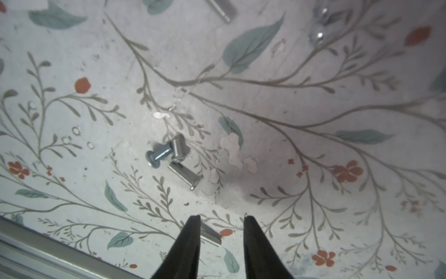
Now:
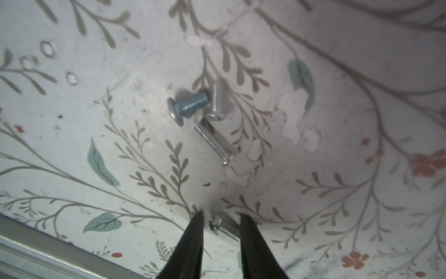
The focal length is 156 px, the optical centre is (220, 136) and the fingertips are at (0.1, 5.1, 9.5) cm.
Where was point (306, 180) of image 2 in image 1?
[257, 193]
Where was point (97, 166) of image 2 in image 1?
[111, 198]
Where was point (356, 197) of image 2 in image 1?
[301, 203]
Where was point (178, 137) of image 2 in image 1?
[160, 173]
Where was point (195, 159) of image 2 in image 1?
[174, 187]
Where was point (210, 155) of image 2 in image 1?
[183, 183]
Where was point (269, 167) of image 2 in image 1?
[227, 187]
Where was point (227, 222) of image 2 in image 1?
[208, 233]
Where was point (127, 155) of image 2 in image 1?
[129, 189]
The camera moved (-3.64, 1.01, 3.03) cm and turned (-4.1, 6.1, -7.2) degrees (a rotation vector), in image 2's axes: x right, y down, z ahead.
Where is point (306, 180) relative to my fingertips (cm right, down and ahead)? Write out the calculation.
In image 1: (257, 193)
Lens distortion: small
Corrected for the turn = (257, 193) rotated by (4.1, -6.1, 7.2) degrees = (233, 183)
Parallax in x = 233 - 306 = -73 px
Pixels from centre = 233 - 220 = 13 px
Depth = (focal length * move right - pixels from centre * move ahead) / parallax = (156 * (-3.64) - 13 * 3.03) / (-73) = (-567.84 - 39.39) / (-73) = -607.23 / (-73) = 8.3 cm
Right of the camera ≈ 4.5 cm
Down from the camera ≈ 2.2 cm
From the fingertips = (right, down, depth) - fingertips = (4.5, 2.2, 8.3) - (0.1, 5.1, 9.5) = (4.4, -2.9, -1.2) cm
Would closing now pinch that exact spot? no
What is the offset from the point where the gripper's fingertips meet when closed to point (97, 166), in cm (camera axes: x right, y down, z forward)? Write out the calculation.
In image 1: (111, 198)
Lens distortion: small
Corrected for the turn = (111, 198) rotated by (4.1, -6.1, 7.2) degrees = (80, 174)
Parallax in x = 80 - 97 = -17 px
Pixels from centre = 80 - 220 = -140 px
Depth = (focal length * move right - pixels from centre * move ahead) / parallax = (156 * (-3.64) - (-140) * 3.03) / (-17) = (-567.84 - (-424.2)) / (-17) = -143.64 / (-17) = 8.4 cm
Right of the camera = (x - centre x) * depth / focal length = (97 - 220) * 8.4 / 156 = -6.6 cm
Down from the camera = (y - centre y) * depth / focal length = (166 - 136) * 8.4 / 156 = 1.6 cm
From the fingertips = (right, down, depth) - fingertips = (-6.6, 1.6, 8.4) - (0.1, 5.1, 9.5) = (-6.7, -3.5, -1.1) cm
Would closing now pinch that exact spot? no
